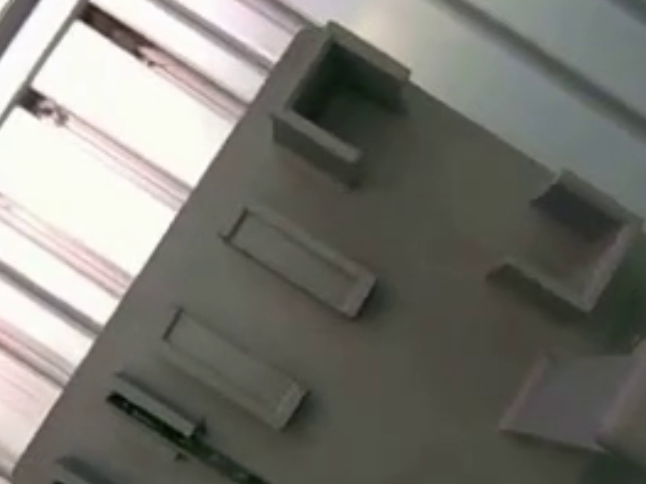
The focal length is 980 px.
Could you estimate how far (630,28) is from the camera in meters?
0.38

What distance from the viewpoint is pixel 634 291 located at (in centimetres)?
36.1

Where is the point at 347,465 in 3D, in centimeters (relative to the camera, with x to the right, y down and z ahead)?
(0.9, 8.2, 35.0)

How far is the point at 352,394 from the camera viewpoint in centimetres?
35.3

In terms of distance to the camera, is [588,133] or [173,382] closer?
[173,382]

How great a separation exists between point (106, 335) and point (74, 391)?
0.02 meters

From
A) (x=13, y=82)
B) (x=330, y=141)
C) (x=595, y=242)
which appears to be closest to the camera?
(x=330, y=141)

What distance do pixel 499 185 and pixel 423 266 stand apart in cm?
4.2

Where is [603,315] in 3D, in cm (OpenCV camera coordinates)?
(10.4, 2.8, 35.9)

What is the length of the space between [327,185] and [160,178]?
0.06 metres

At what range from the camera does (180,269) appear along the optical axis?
0.36 meters

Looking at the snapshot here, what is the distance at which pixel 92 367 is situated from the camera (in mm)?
353

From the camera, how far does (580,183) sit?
326 millimetres

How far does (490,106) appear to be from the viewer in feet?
1.23

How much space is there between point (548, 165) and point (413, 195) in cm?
5.4

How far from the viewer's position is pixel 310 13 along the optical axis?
1.247ft

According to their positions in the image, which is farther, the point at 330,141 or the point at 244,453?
the point at 244,453

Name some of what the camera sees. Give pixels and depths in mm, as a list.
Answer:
- grey fixture plate (413, 342): 356 mm
